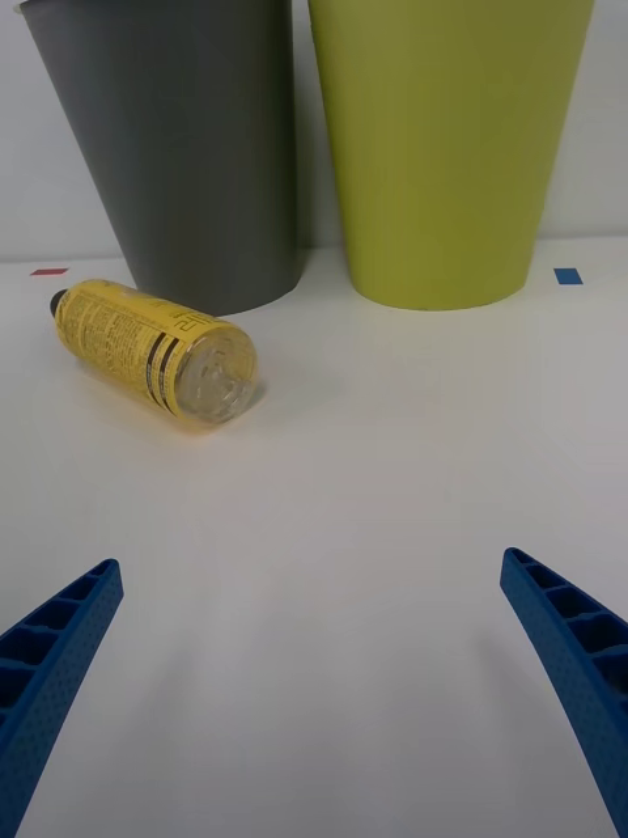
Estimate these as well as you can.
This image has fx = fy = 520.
So how far is the green bin at pixel [444, 144] from the bottle at pixel [151, 347]?
~23.2 cm.
What does the bottle measure across?
~6.3 cm.
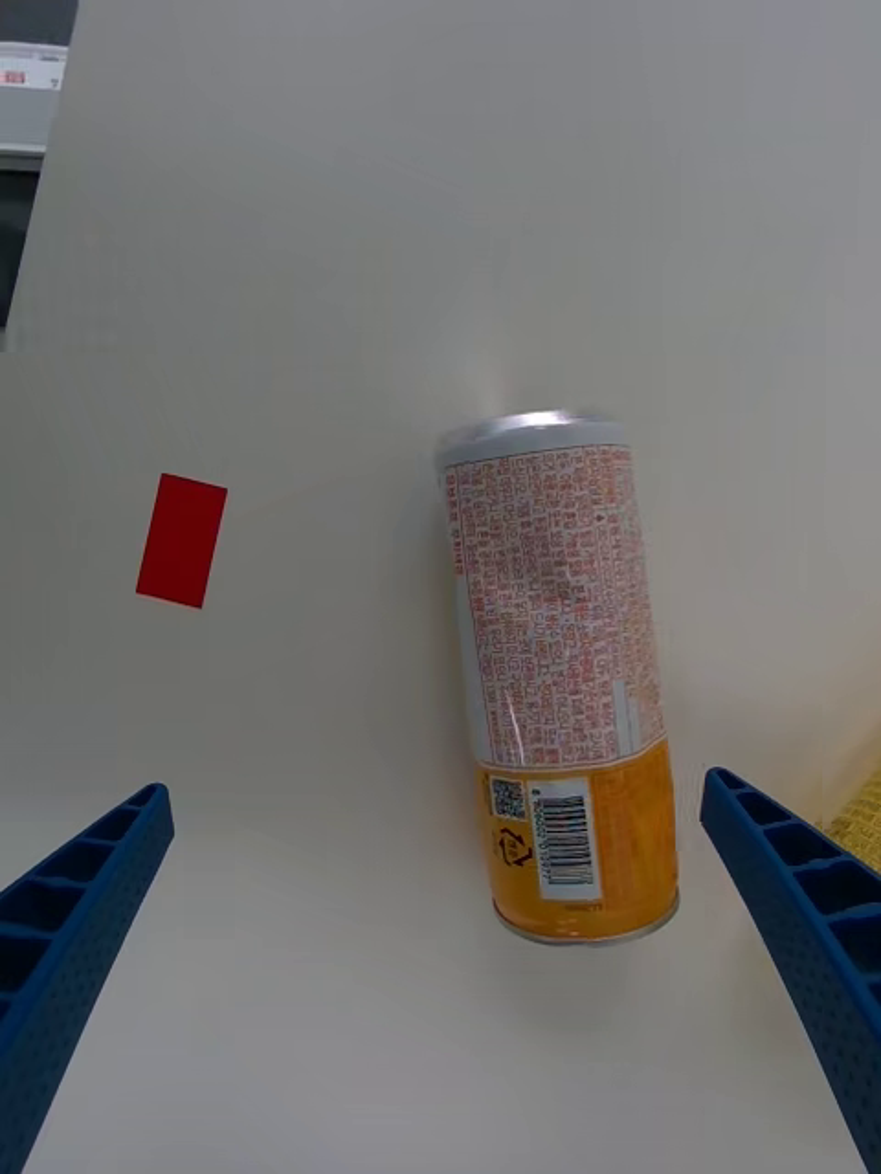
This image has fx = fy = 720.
What does the can measure across?
~4.9 cm.
